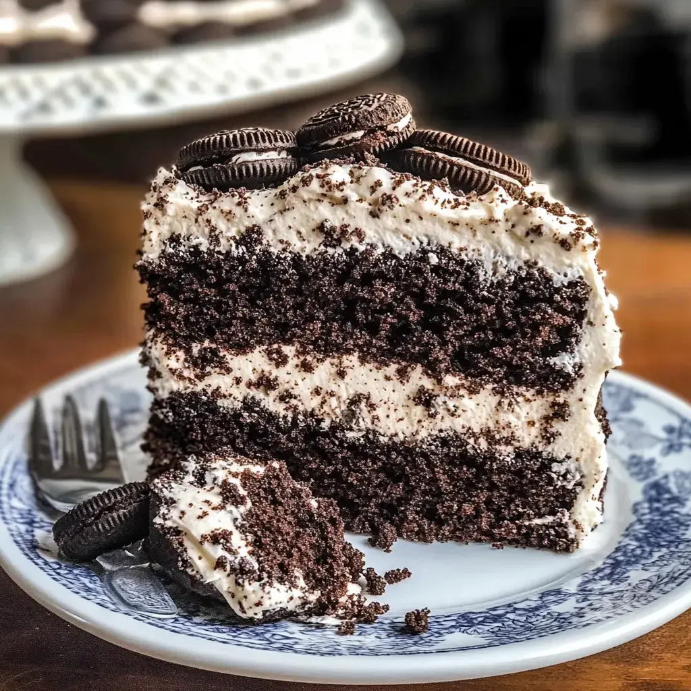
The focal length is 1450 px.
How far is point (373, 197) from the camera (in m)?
0.445
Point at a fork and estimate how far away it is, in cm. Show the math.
Location: (90, 483)
Edge pixels: (36, 398), (150, 615)
Size in the image = sqrt((150 - 36)^2 + (615 - 398)^2) = 245 px
Actual size ≈ 8.3 cm
Depth = focal length * actual size / size in the image = 1450 * 8.3 / 245 = 49.1 cm
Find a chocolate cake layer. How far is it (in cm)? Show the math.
Location: (373, 308)
Edge pixels: (142, 277), (580, 328)
Size in the image = sqrt((580 - 142)^2 + (328 - 277)^2) = 441 px
Actual size ≈ 14.0 cm
Depth = focal length * actual size / size in the image = 1450 * 14.0 / 441 = 46.0 cm
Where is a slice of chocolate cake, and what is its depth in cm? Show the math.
Location: (383, 325)
Edge pixels: (148, 194), (604, 457)
Size in the image = sqrt((604 - 148)^2 + (457 - 194)^2) = 526 px
Actual size ≈ 16.7 cm
Depth = focal length * actual size / size in the image = 1450 * 16.7 / 526 = 46.0 cm
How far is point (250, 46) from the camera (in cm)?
61.2
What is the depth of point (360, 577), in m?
0.442
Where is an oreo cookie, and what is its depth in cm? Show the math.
Location: (459, 163)
Edge pixels: (391, 152), (530, 179)
Size in the image = sqrt((530 - 391)^2 + (179 - 152)^2) = 142 px
Actual size ≈ 4.4 cm
Depth = focal length * actual size / size in the image = 1450 * 4.4 / 142 = 44.9 cm
